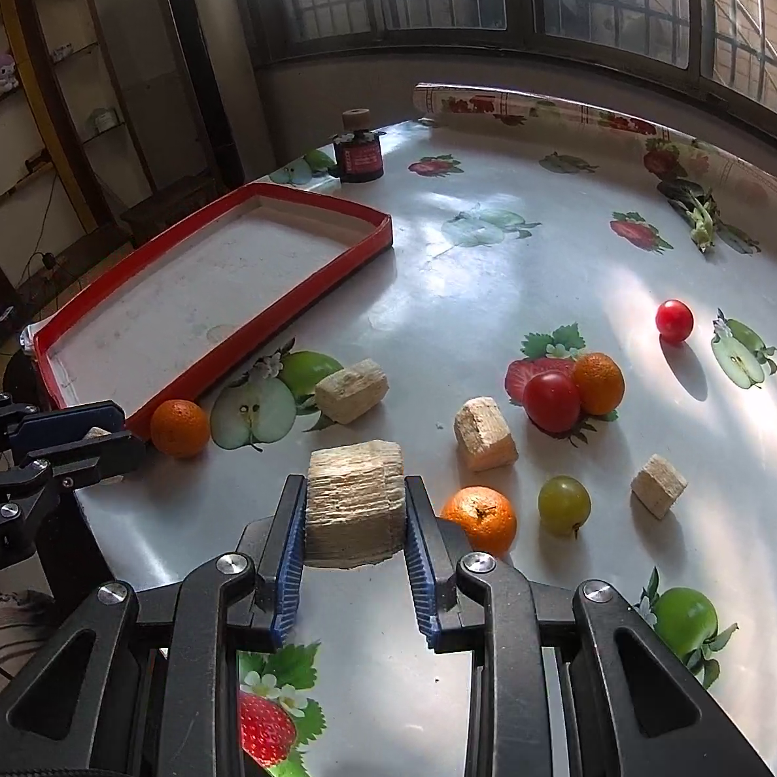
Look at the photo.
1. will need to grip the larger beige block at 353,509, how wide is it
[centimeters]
2.7
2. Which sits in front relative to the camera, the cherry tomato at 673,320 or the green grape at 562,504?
green grape
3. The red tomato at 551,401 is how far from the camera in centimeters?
19.4
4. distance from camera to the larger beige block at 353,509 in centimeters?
10.1
